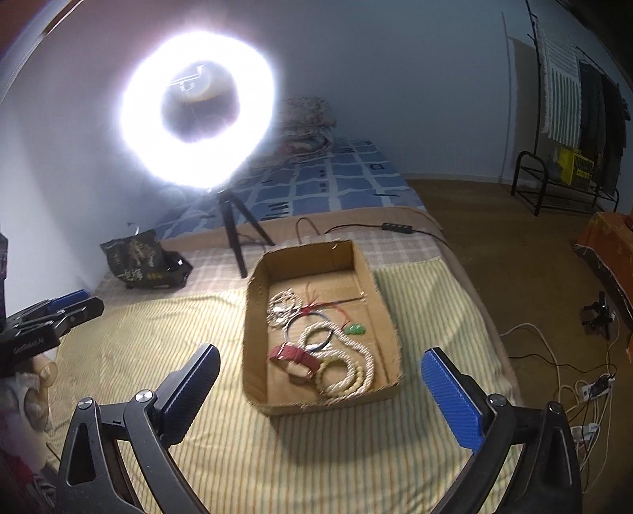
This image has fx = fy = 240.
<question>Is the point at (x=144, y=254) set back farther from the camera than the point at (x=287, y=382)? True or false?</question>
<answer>True</answer>
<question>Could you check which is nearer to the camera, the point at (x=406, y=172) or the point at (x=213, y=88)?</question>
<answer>The point at (x=213, y=88)</answer>
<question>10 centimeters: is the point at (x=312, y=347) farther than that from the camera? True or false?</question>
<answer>True</answer>
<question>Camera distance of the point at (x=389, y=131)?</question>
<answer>141 centimeters</answer>
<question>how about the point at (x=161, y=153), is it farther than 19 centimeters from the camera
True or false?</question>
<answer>True</answer>
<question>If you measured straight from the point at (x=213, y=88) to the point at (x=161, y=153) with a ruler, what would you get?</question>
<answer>16 centimeters</answer>
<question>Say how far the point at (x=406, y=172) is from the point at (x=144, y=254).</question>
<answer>172 centimeters</answer>
